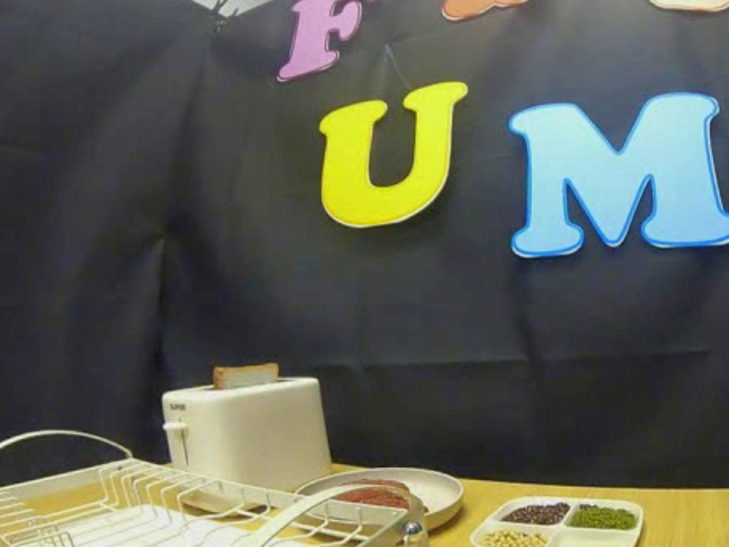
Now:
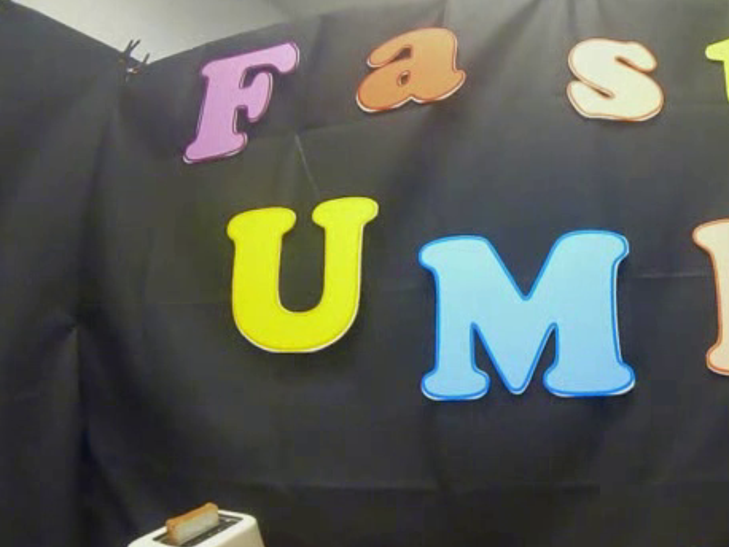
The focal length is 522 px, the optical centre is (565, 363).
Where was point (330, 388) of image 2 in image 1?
[415, 258]
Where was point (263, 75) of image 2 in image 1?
[352, 4]
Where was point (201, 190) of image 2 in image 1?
[293, 101]
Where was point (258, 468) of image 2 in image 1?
[333, 348]
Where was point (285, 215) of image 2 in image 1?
[377, 106]
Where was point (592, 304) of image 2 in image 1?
[688, 157]
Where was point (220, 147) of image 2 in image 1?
[312, 64]
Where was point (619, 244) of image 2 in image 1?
[710, 104]
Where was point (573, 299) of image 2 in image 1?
[667, 153]
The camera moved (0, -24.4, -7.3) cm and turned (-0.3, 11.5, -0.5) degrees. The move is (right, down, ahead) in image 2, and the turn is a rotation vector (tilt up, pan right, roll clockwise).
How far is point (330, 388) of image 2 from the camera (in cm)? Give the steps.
In image 1: (415, 258)
Lens distortion: too large to triangulate
Estimated depth ~ 80.1 cm
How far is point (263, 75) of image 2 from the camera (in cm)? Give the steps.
In image 1: (352, 4)
Lens distortion: too large to triangulate
Estimated depth ~ 74.5 cm
